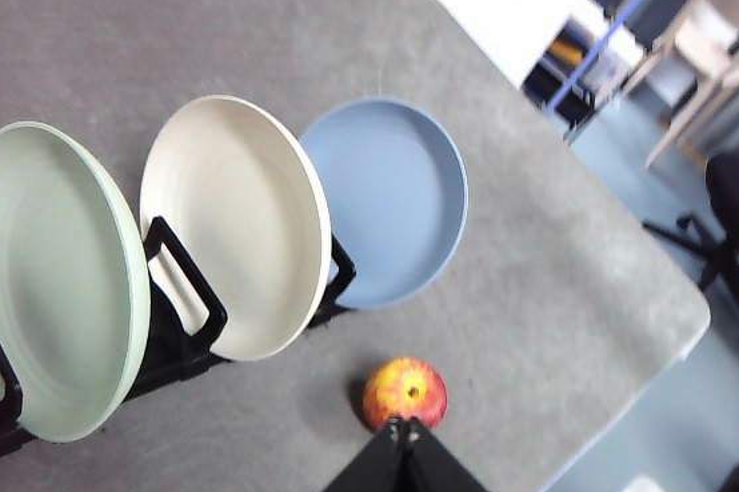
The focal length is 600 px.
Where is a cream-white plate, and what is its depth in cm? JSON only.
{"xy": [240, 222], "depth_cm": 46.3}
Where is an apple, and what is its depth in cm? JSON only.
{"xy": [406, 392], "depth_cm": 51.1}
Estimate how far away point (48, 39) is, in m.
0.63
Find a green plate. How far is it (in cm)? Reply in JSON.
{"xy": [47, 275], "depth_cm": 40.4}
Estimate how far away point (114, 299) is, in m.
0.37
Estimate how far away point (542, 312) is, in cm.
74.8
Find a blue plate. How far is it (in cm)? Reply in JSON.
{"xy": [394, 195], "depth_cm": 56.1}
